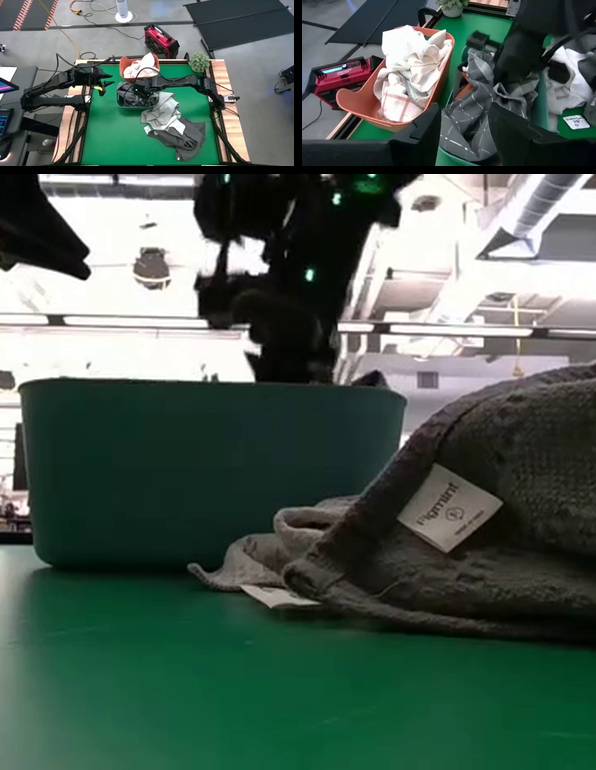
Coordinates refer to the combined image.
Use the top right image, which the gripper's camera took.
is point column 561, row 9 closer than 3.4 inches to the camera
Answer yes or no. No
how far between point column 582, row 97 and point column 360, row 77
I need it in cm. 125.9 centimetres
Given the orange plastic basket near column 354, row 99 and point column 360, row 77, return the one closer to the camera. The orange plastic basket near column 354, row 99
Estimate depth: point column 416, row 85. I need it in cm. 30.4 centimetres
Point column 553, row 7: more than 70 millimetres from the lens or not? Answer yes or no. Yes
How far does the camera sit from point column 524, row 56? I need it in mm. 212 millimetres
